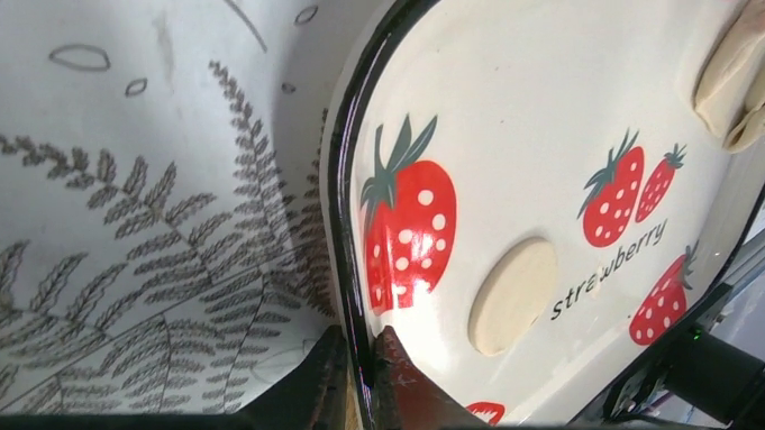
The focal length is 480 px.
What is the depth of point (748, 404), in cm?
37.2
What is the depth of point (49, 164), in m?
0.083
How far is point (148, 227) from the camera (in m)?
0.099
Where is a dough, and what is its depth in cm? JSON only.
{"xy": [516, 291], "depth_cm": 20.1}
